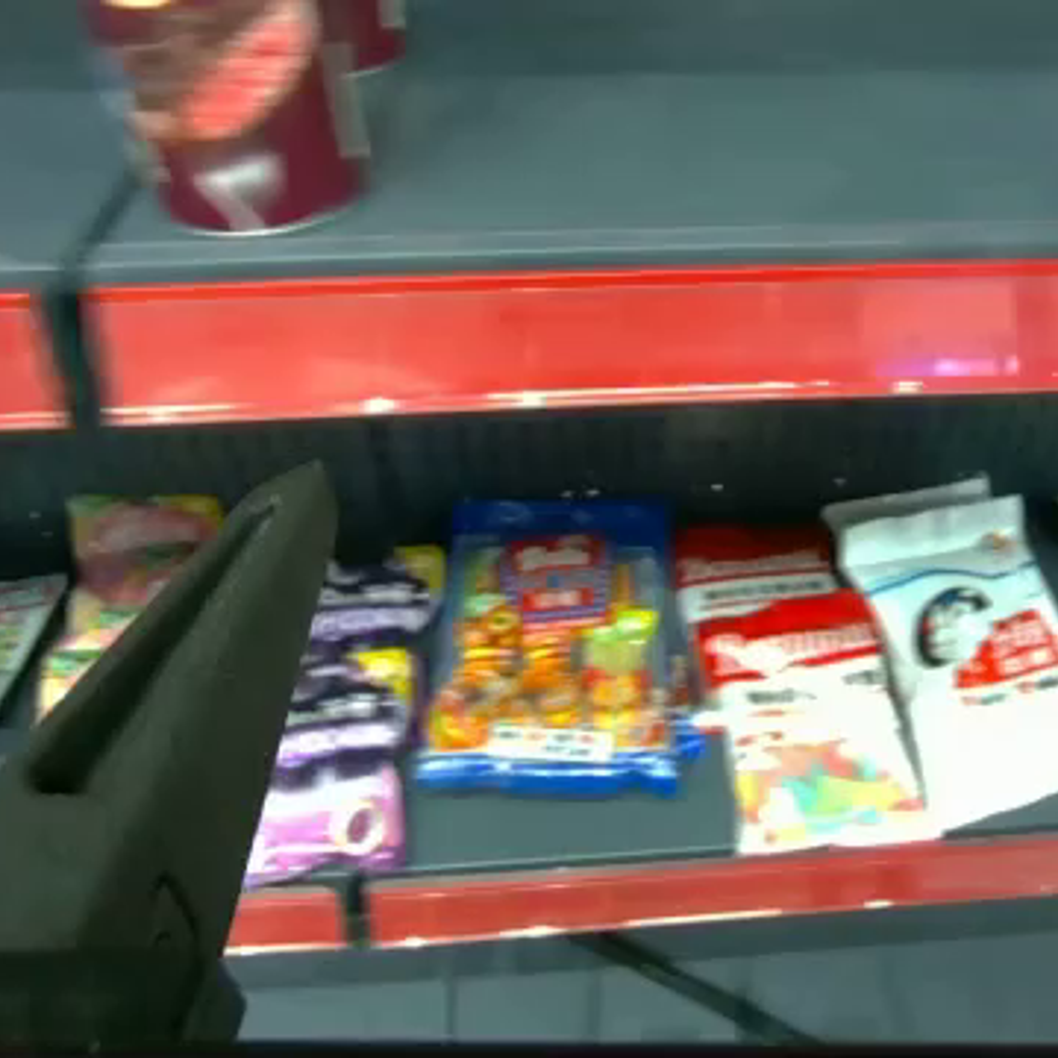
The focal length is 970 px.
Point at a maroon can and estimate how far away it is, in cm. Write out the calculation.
Pixel: (239, 101)
Edges: (134, 130), (344, 70)
Apparent size = √((344 - 134)² + (130 - 70)²) = 218 px
Real size ≈ 6.4 cm
Distance = focal length × real size / apparent size = 970 × 6.4 / 218 = 28.5 cm
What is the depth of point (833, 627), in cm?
65.9
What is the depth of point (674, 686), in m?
0.66
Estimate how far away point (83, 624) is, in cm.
67.8
